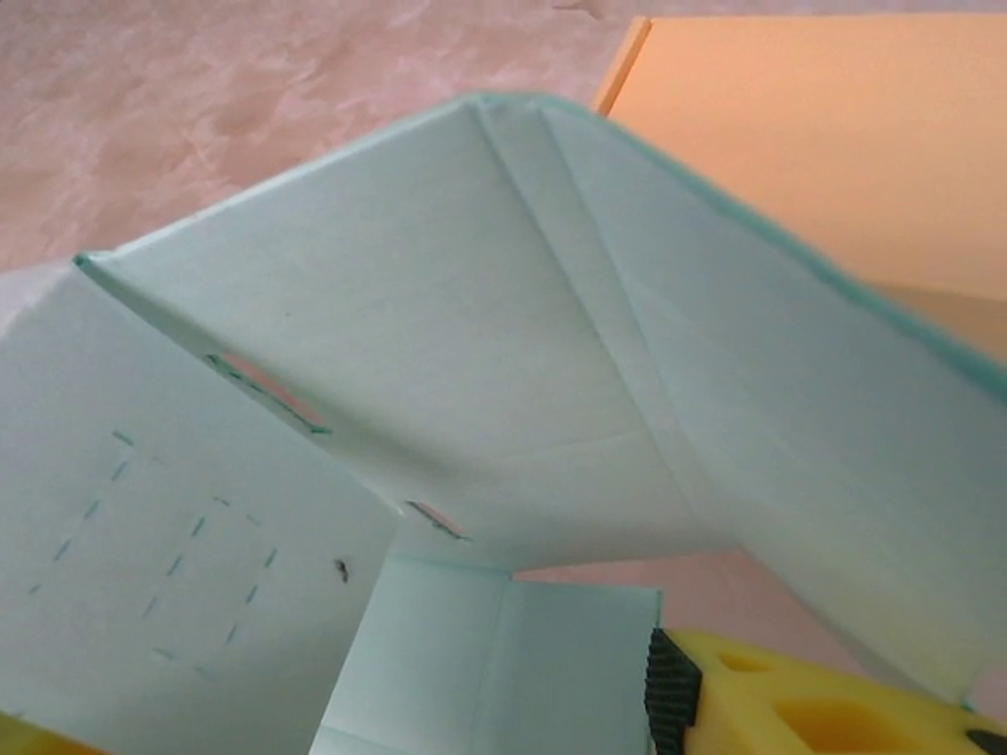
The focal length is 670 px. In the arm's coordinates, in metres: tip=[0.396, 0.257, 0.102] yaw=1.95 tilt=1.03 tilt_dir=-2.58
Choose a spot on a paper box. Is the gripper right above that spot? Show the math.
Paper box: pixel (242, 363)
Spot straight below the gripper: (573, 733)
Offset right in the image ≈ -0.017 m
Offset up in the image ≈ 0.028 m
Image right, in the arm's axes = (cos(yaw), sin(yaw)) = (cos(1.95), sin(1.95)) = (-0.370, 0.929)
Image up, in the arm's axes = (-sin(yaw), cos(yaw)) = (-0.929, -0.370)
Move = offset right · image right + offset up · image up = -0.017 · (-0.370, 0.929) + 0.028 · (-0.929, -0.370) = (-0.020, -0.026) m
New position = tip + move = (0.396, 0.257) + (-0.020, -0.026) = (0.376, 0.231) m
Distance to move = √((-0.020)² + (-0.026)²) = 0.033 m
Lined up (within 0.02 m)? 0.033 ≥ 0.02, so no
